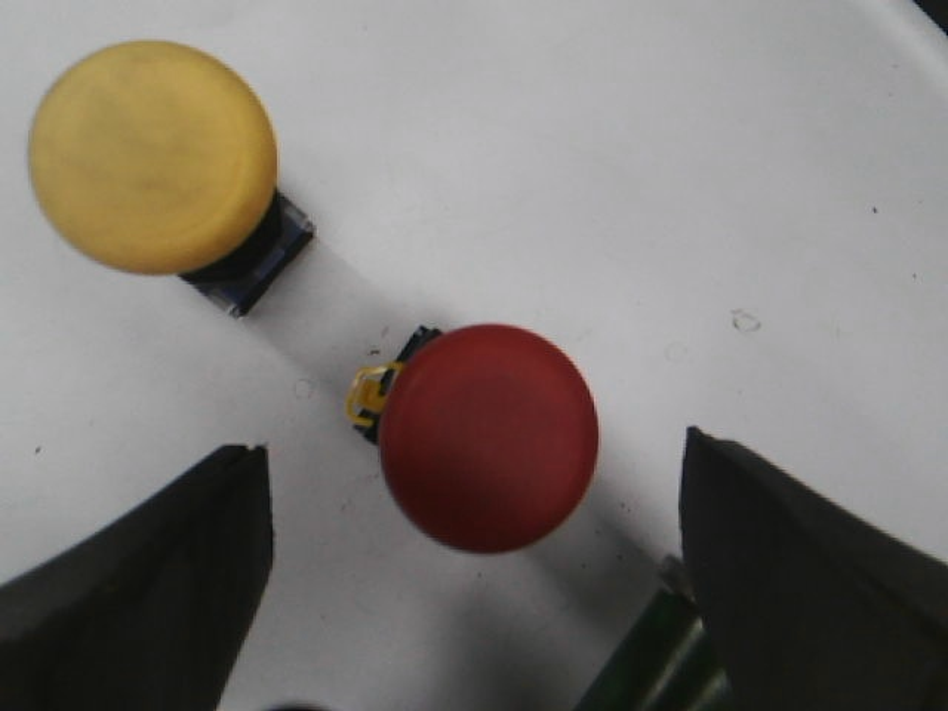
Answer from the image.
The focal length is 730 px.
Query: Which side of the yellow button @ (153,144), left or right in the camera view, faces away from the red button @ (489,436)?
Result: Left.
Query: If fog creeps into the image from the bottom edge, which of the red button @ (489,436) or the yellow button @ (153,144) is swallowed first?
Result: The red button.
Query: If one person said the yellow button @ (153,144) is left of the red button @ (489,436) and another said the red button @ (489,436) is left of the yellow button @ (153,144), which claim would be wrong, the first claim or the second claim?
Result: The second claim.
